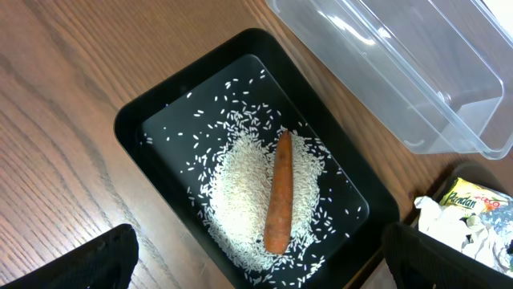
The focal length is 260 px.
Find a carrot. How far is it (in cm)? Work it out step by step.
Position in the image: (278, 221)
Edges: (274, 253), (289, 134)
Span in pixels = √((289 − 274)² + (253 − 134)²) = 120 px
Real span ≈ 12.7 cm
Depth = focal length × real span ÷ span in pixels = 260 × 12.7 ÷ 120 = 27.5 cm
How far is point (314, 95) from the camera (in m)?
0.284
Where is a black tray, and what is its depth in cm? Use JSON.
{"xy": [252, 53], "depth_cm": 30.4}
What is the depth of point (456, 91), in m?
0.367
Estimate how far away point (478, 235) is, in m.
0.320
